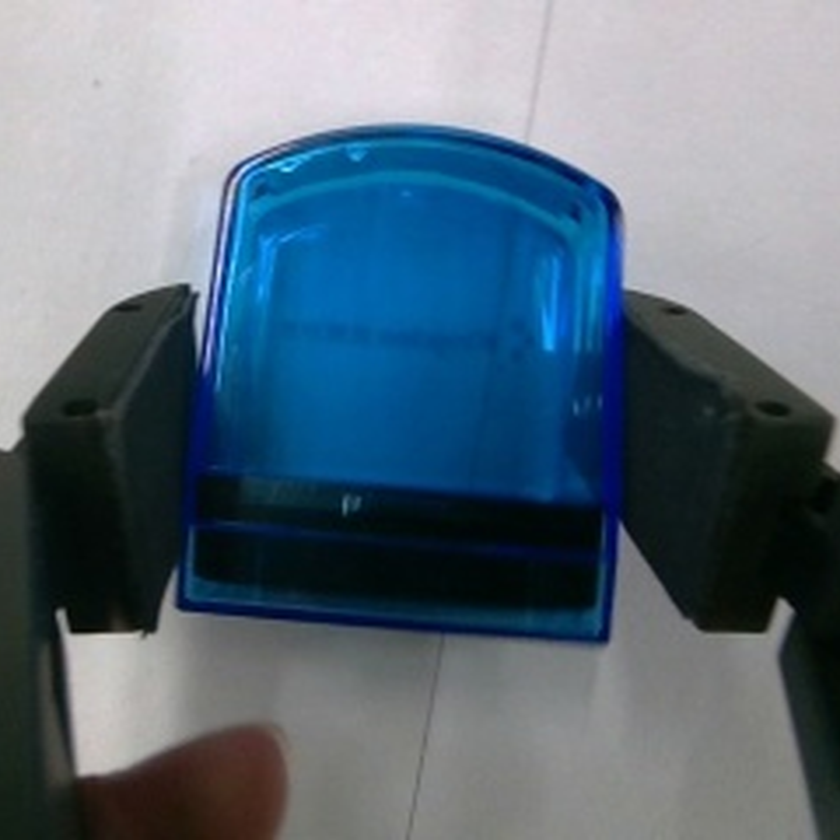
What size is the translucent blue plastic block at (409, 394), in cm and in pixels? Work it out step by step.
True size ≈ 5.6 cm
Opposite edges: (392, 626), (430, 130)
Size in the image = √((430 - 392)² + (626 - 130)²) = 497 px
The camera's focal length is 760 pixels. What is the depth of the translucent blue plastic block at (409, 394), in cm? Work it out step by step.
Depth = focal length × true size / size in the image = 760 × 5.6 / 497 = 8.6 cm
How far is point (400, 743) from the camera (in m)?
0.11
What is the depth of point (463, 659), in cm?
10.8
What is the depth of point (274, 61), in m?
0.11
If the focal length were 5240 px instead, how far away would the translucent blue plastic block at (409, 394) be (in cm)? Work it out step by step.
Depth = focal length × true size / size in the image = 5240 × 5.6 / 497 = 59.0 cm
